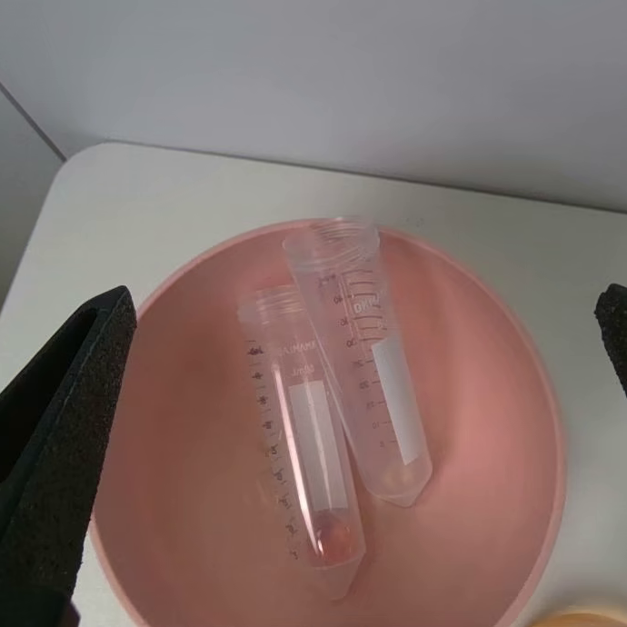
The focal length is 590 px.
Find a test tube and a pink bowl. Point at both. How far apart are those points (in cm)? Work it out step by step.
Test tube: at (311, 475), depth: about 23.1 cm
Pink bowl: at (189, 537), depth: about 21.5 cm
Difference across the image: about 4.8 cm
Depth difference = 23.1 - 21.5 = 1.6 cm
Total distance = sqrt(difference across the image^2 + depth difference^2) = sqrt(4.8^2 + 1.6^2) = 5.1 cm
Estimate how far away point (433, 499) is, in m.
0.232
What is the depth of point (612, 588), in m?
0.230
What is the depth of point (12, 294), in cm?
29.3
